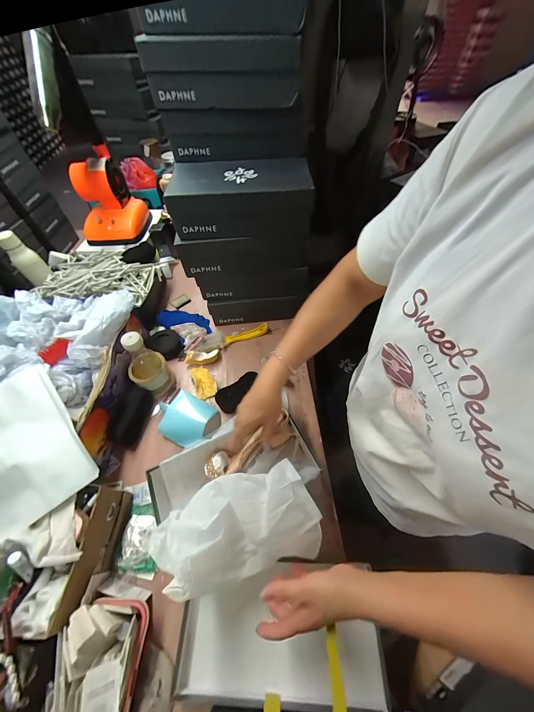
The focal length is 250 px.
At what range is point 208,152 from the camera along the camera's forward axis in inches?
22.81

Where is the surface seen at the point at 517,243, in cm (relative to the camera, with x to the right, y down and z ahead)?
(17.4, -7.8, 17.4)

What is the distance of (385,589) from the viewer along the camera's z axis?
11.67 inches

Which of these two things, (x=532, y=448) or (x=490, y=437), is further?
(x=490, y=437)

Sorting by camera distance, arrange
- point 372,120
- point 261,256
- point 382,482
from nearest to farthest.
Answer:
1. point 382,482
2. point 261,256
3. point 372,120

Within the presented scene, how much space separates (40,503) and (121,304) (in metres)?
0.391

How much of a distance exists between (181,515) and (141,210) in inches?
39.89

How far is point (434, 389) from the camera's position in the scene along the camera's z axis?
0.784 feet

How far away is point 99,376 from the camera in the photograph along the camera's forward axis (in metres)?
0.533

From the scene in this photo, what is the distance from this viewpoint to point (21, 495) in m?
0.414

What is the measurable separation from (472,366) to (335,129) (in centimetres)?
111.1

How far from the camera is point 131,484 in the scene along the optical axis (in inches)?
22.37

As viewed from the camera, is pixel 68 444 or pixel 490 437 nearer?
pixel 490 437

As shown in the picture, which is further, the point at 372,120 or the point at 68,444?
the point at 372,120

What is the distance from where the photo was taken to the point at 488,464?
0.197 meters

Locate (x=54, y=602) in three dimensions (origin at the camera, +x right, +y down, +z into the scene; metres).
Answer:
(-0.300, 0.348, 0.365)

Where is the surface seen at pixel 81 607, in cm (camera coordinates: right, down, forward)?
(-26.7, 36.4, 37.3)

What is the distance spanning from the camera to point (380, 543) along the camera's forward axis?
23.47 inches

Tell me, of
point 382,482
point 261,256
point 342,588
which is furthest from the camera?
point 261,256

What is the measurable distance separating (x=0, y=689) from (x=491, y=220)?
0.729 meters

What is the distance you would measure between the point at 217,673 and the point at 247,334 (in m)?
0.665

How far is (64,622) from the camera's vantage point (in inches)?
14.24

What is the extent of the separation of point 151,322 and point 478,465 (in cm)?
78.8
